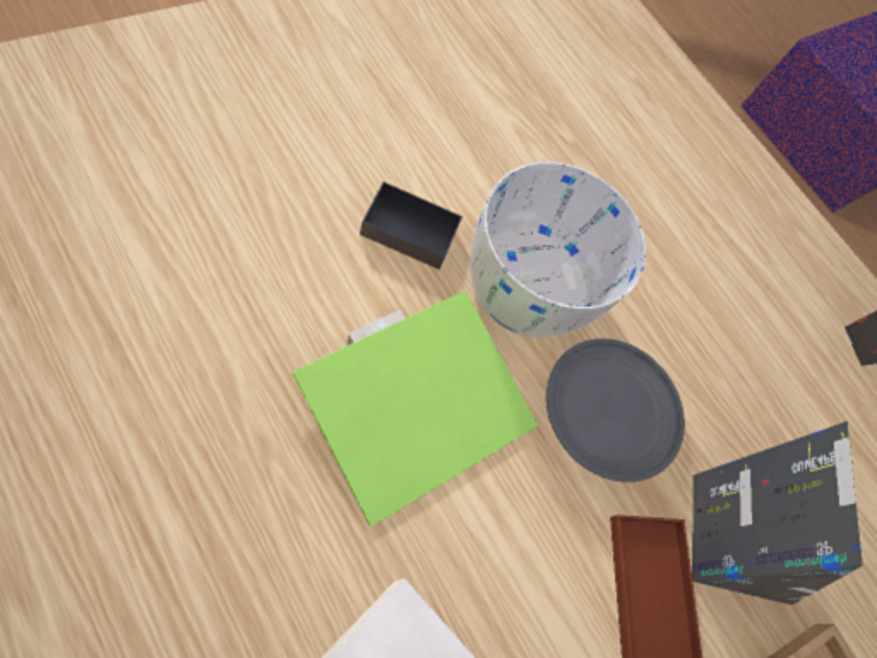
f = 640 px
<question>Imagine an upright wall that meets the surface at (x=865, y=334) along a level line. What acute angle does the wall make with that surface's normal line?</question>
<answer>about 90°</answer>
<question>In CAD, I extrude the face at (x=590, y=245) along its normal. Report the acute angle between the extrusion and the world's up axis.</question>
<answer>about 76°</answer>
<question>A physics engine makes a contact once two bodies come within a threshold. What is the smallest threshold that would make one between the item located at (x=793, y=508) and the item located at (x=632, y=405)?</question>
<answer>about 2.5 centimetres</answer>
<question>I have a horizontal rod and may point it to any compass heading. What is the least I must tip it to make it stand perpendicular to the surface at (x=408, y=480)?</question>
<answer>about 79°</answer>
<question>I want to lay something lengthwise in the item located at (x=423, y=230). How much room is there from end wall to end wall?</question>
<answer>about 7.8 centimetres</answer>
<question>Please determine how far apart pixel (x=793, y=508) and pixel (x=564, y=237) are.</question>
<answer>about 30.6 centimetres</answer>
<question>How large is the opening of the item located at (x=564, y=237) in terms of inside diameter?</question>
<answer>about 13.8 centimetres</answer>
